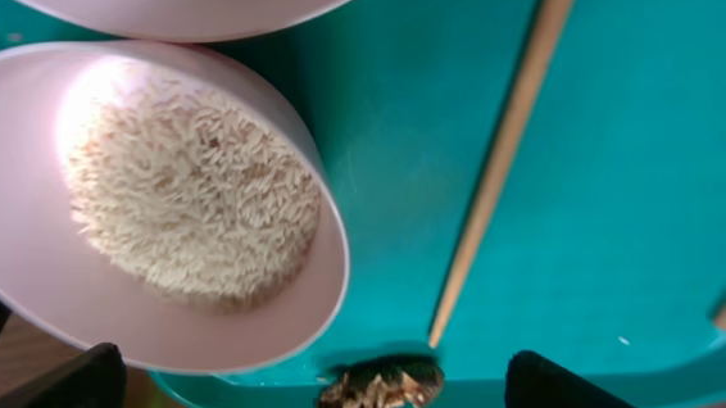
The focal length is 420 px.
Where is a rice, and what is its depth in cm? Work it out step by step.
Position in the image: (194, 186)
Endpoints: (79, 124), (303, 262)
Size in the image = √((303 - 79)² + (262 - 124)²) = 263 px
Actual size ≈ 9.0 cm
Distance = focal length · actual size / size in the image = 420 · 9.0 / 263 = 14.4 cm
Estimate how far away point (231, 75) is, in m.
0.10
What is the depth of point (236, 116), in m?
0.13
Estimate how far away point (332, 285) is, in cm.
12.8
